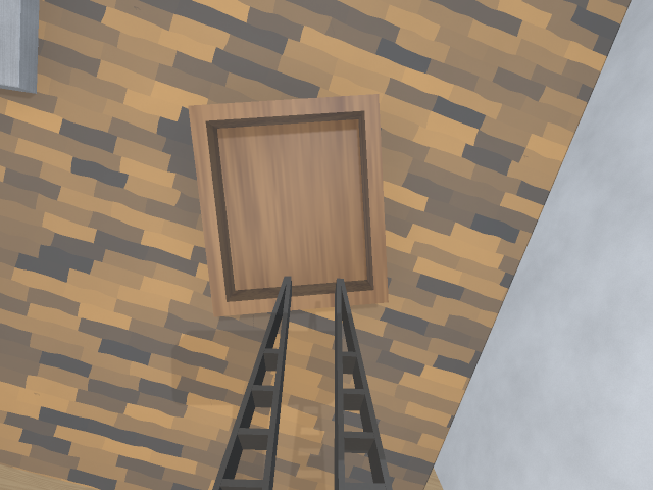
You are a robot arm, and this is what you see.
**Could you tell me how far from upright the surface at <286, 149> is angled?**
around 90°

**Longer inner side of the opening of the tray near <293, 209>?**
around 10.3 centimeters

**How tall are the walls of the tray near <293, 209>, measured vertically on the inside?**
around 2.6 centimeters

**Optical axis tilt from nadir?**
around 9°

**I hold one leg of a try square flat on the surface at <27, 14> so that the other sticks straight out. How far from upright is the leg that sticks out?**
around 90°

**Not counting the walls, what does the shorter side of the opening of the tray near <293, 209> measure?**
around 8.7 centimeters

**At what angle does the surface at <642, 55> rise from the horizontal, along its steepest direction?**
around 90°

